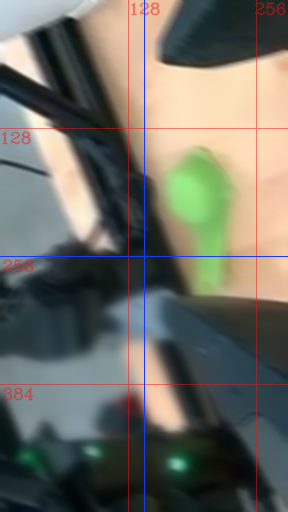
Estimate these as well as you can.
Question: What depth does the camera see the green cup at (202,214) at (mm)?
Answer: Its depth is about 536 mm.

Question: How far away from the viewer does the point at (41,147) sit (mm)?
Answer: Approximately 750 mm.

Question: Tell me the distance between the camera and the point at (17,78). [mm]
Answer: 564 mm or so.

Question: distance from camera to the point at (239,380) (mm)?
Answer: 77 mm or so.

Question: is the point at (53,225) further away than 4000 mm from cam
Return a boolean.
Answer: false

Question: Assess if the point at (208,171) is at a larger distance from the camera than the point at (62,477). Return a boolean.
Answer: true

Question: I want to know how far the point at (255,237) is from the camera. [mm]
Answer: 524 mm or so.

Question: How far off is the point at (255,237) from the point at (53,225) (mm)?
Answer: It comes to 2102 mm.

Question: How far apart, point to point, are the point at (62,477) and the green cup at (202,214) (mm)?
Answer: roughly 257 mm

